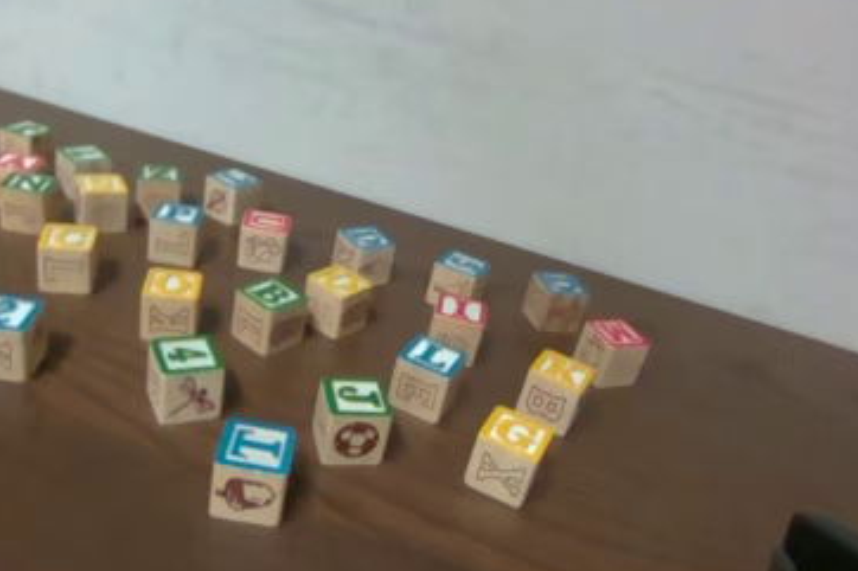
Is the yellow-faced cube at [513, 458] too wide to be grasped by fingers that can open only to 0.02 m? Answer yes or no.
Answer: Yes
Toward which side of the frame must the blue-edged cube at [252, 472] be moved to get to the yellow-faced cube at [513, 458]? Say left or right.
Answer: Right
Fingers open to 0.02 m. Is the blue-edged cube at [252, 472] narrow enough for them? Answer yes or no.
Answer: No
